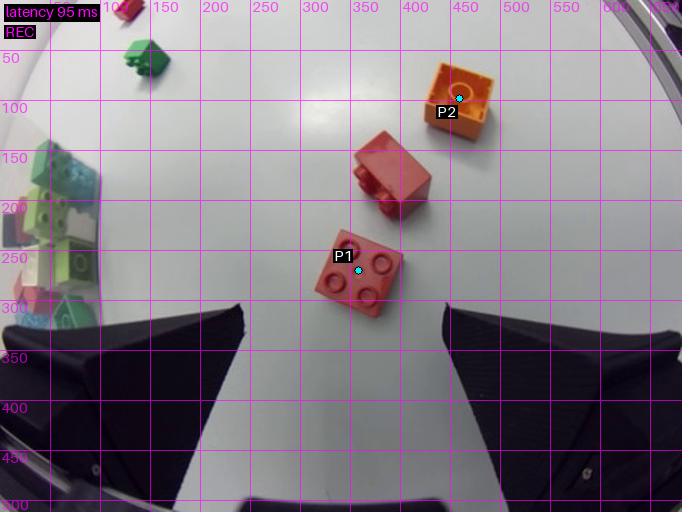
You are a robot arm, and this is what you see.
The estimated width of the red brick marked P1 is 3 cm.
